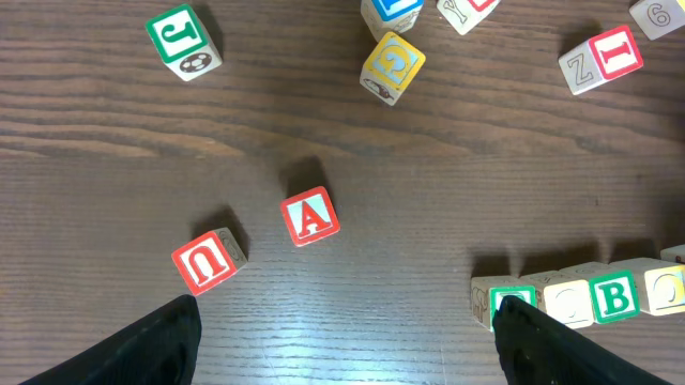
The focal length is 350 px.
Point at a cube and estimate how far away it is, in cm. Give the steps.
Position in the image: (605, 58)
Edge pixels: (591, 39), (609, 80)
Apparent size = sqrt((609 - 591)^2 + (80 - 39)^2) = 45 px
Real size: about 2.9 cm
Distance = focal length * real size / apparent size = 350 * 2.9 / 45 = 22.6 cm
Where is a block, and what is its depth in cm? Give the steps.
Position in the image: (177, 31)
Edge pixels: (161, 55), (206, 31)
Apparent size = sqrt((206 - 161)^2 + (55 - 31)^2) = 51 px
Real size: about 3.2 cm
Distance = focal length * real size / apparent size = 350 * 3.2 / 51 = 22.0 cm
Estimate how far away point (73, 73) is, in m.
0.242
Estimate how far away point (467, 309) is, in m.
0.247
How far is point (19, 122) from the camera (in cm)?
24.0
